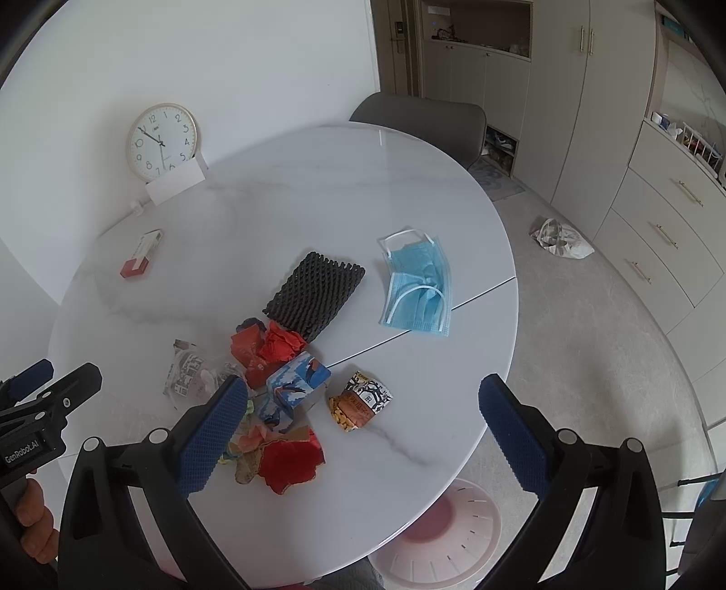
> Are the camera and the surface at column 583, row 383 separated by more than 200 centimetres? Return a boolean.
False
